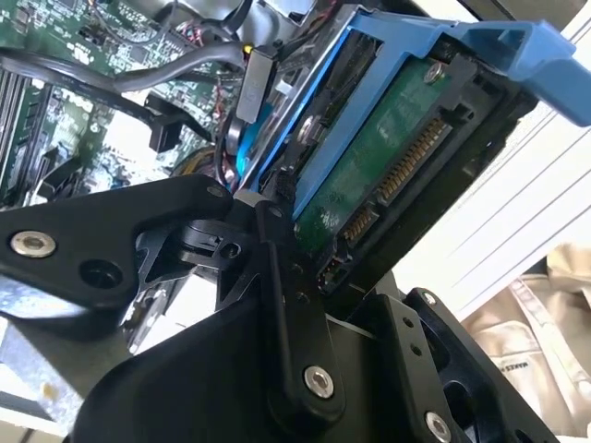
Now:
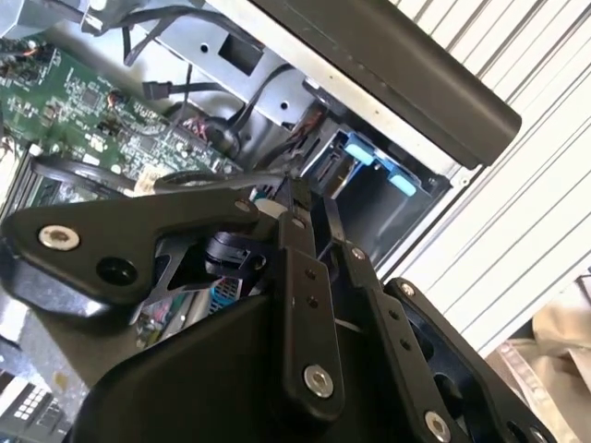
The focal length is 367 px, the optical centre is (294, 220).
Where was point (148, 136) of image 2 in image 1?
[137, 44]
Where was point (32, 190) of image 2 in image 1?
[16, 109]
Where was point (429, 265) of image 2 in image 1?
hidden
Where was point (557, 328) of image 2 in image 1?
[569, 266]
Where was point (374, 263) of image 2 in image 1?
hidden
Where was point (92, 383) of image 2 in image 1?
on the gripper
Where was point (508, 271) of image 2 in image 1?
[533, 201]
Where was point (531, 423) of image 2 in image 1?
on the gripper
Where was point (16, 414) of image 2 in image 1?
hidden
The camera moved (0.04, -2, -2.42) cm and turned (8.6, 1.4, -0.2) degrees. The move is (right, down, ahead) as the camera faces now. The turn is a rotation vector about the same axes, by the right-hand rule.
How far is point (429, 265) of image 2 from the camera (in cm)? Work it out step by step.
In image 1: hidden, so can't triangulate
Depth ≈ 40.8 cm
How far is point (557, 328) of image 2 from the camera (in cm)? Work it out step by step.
In image 1: (569, 266)
Lens distortion: small
Corrected for the turn = (569, 266) rotated by (-8.6, -1.4, 0.2) degrees = (563, 323)
Shift in x = 563 − 557 = 6 px, too small to triangulate
Depth ≈ 73.5 cm
